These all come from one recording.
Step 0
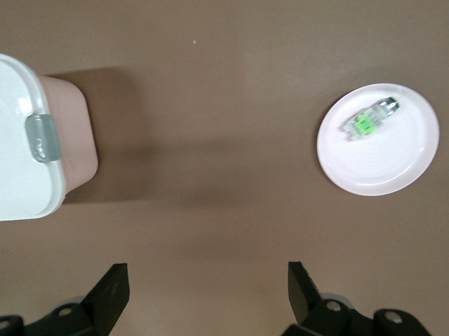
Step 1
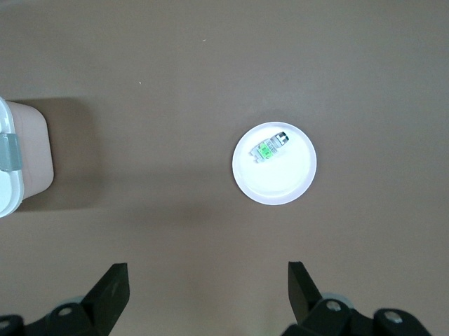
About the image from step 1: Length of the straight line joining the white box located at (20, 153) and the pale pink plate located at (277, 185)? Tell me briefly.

About 20.0 inches.

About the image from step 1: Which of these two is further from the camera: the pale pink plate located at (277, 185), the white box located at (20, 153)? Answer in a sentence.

The pale pink plate is further.

